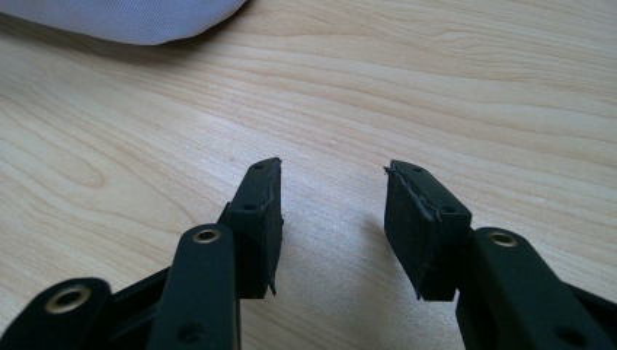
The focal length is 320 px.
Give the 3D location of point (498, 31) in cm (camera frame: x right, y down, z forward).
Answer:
(10.7, -8.1, 17.7)

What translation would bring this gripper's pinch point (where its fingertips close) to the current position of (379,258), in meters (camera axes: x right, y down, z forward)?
(0.015, 0.022, -0.005)

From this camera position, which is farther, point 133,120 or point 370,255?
point 133,120

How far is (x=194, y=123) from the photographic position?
0.453ft

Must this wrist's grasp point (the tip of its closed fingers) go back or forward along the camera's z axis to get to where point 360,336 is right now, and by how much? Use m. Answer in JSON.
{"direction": "back", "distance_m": 0.018}

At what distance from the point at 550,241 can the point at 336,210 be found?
3.01 inches

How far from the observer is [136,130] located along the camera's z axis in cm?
13.6

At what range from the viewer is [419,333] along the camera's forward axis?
0.313ft

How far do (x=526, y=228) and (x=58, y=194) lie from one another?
6.84 inches

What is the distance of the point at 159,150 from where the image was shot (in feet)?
0.426

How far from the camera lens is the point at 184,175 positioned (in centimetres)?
12.4

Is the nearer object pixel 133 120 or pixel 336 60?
pixel 133 120

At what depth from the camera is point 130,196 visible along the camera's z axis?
0.119m

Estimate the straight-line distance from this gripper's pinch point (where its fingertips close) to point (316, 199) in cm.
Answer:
0.9

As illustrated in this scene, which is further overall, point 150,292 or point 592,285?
point 592,285

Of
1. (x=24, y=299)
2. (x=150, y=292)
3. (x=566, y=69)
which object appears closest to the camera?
(x=150, y=292)

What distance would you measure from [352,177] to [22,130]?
0.142m

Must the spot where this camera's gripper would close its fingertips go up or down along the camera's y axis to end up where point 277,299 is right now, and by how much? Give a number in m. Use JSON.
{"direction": "down", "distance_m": 0.033}

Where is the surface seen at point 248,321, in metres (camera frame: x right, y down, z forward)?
(-0.018, 0.045, 0.096)

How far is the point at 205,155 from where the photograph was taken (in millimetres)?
129

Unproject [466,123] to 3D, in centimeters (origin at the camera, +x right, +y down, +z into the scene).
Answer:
(7.0, -2.3, 14.0)

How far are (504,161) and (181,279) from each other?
12.9 centimetres

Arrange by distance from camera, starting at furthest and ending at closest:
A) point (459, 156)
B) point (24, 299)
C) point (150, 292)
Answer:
point (459, 156), point (24, 299), point (150, 292)

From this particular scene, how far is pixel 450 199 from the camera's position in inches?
2.88

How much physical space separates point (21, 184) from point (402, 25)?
195 mm

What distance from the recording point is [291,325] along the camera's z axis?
0.096 metres

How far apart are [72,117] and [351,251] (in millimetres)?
134
